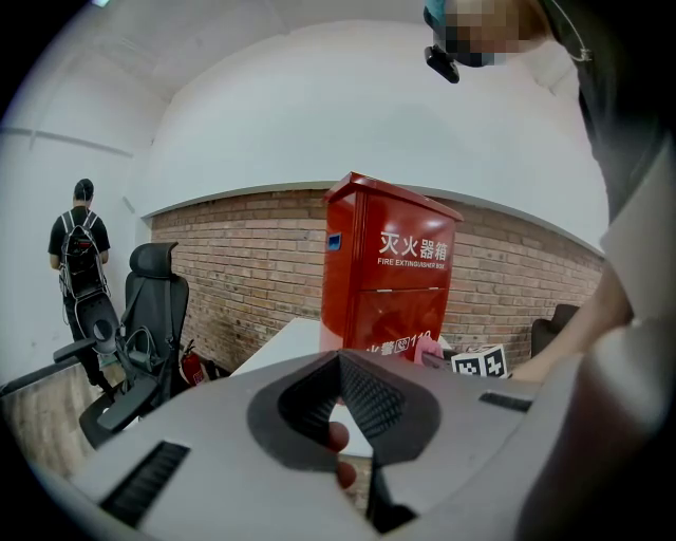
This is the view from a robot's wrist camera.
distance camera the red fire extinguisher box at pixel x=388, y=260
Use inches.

12.6 inches.

